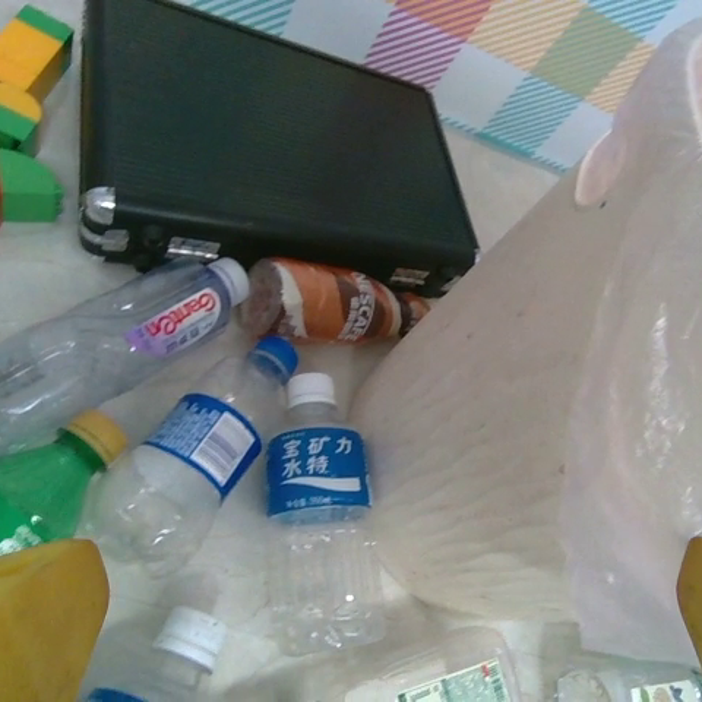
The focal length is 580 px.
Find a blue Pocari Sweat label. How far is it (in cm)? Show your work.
Pixel: (205, 432)
Opposite edges: (171, 413), (248, 466)
Size in pixels = sqrt((248 - 171)^2 + (466 - 413)^2) = 93 px
Actual size: about 5.1 cm
Depth = focal length * actual size / size in pixels = 580 * 5.1 / 93 = 31.8 cm
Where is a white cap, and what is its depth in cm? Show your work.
Pixel: (192, 635)
Opposite edges: (165, 624), (221, 648)
Size in pixels = sqrt((221 - 165)^2 + (648 - 624)^2) = 61 px
Actual size: about 3.0 cm
Depth = focal length * actual size / size in pixels = 580 * 3.0 / 61 = 28.5 cm
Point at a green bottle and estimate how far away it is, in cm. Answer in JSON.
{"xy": [19, 500], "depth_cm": 25.2}
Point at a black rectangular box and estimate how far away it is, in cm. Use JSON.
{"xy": [243, 145], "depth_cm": 39.4}
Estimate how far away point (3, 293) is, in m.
0.339
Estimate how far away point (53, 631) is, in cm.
7.9
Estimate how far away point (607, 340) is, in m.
0.188
